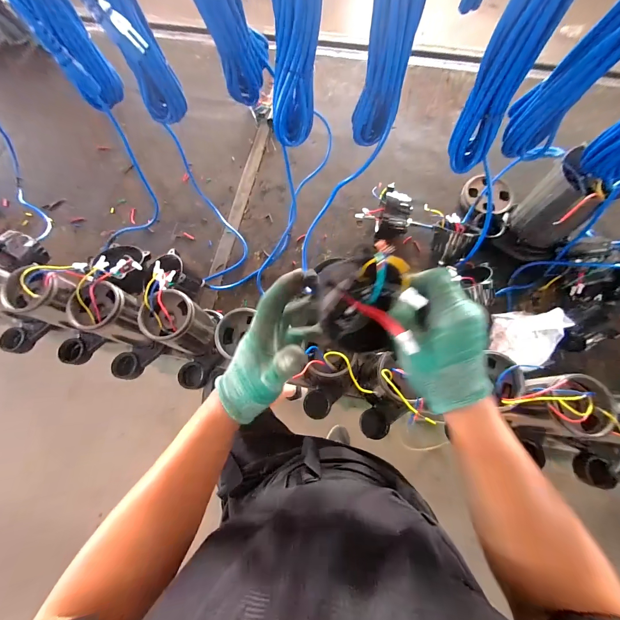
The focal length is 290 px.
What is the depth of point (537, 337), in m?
0.531
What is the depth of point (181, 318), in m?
0.523
